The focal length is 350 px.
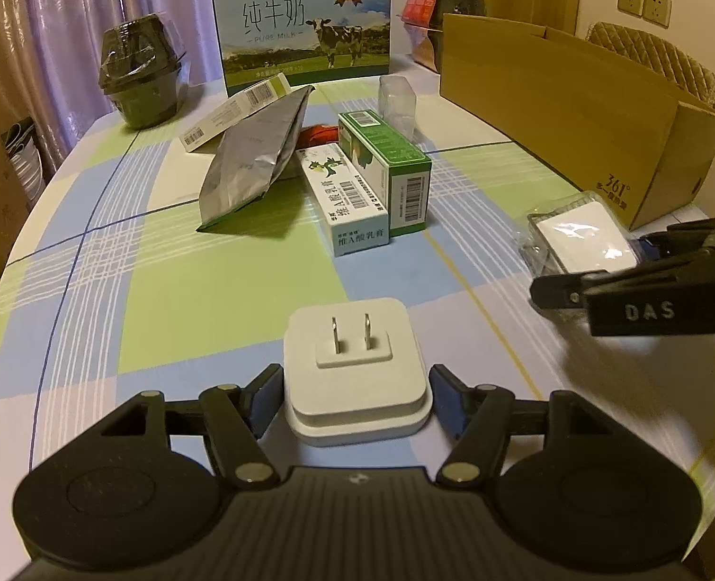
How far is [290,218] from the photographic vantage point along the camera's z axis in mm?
259

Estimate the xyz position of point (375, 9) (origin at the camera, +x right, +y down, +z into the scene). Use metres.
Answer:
(0.028, -0.435, 0.421)

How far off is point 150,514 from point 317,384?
0.091 meters

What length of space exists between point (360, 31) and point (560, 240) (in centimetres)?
46.7

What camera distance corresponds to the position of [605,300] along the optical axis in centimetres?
11.2

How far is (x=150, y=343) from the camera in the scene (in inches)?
7.24

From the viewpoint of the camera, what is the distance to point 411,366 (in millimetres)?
137

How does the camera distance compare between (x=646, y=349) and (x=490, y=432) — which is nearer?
(x=490, y=432)

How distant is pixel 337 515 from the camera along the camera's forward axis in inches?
1.97

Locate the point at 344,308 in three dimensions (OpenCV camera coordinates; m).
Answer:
(-0.006, 0.008, 0.158)

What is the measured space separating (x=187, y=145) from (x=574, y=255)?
0.381 metres

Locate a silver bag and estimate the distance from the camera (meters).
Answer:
(256,159), 0.233 meters

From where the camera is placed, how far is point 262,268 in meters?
0.224

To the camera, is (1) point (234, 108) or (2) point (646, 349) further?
(1) point (234, 108)

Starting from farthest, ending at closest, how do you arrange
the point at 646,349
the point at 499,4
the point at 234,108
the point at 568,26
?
1. the point at 568,26
2. the point at 499,4
3. the point at 234,108
4. the point at 646,349

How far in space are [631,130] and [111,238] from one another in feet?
1.478

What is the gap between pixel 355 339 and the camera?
0.473ft

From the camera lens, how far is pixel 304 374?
0.134 metres

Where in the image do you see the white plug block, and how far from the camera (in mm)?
[356,370], 135 mm
